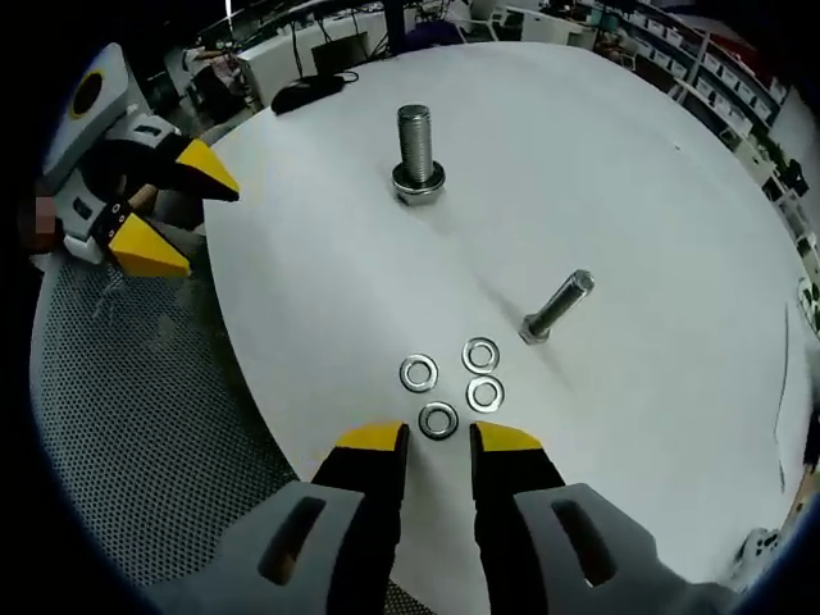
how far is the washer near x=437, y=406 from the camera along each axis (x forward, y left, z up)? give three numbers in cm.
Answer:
(12.8, -0.5, -5.0)
